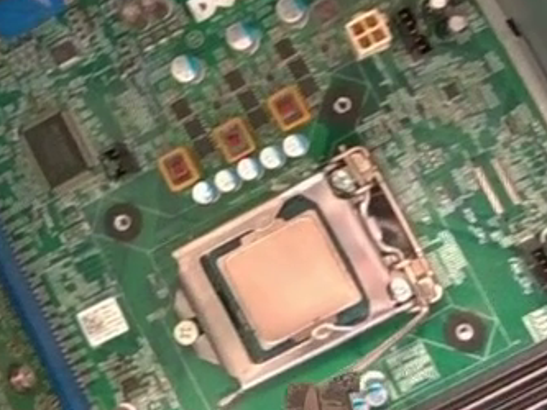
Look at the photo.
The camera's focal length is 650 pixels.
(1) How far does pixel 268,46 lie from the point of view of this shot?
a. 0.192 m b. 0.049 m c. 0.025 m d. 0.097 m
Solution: a
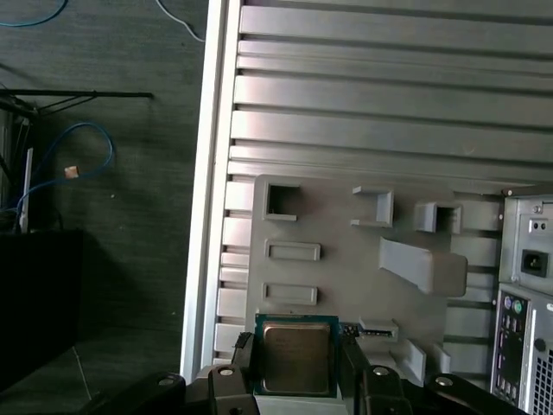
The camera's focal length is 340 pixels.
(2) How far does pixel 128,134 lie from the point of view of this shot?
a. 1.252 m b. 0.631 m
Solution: a
